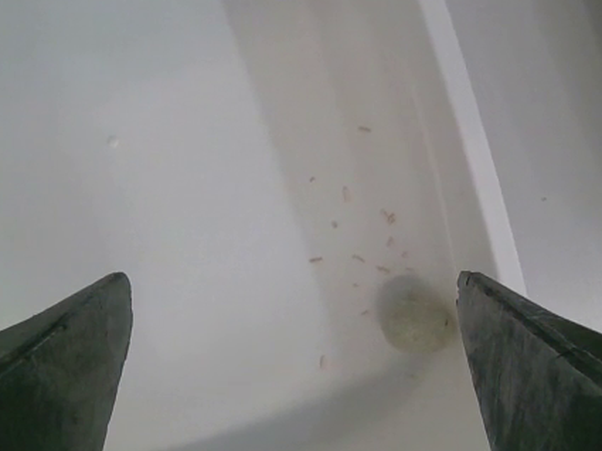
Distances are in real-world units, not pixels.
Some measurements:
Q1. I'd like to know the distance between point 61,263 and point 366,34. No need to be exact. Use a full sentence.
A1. The segment joining point 61,263 and point 366,34 has a length of 21 centimeters.

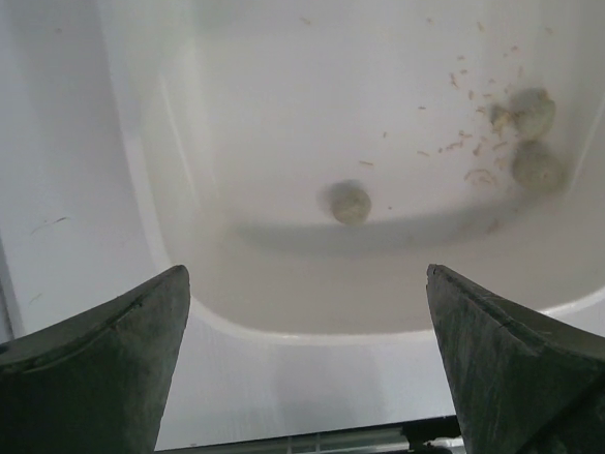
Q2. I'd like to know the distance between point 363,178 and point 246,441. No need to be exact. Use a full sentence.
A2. The segment joining point 363,178 and point 246,441 has a length of 26 centimeters.

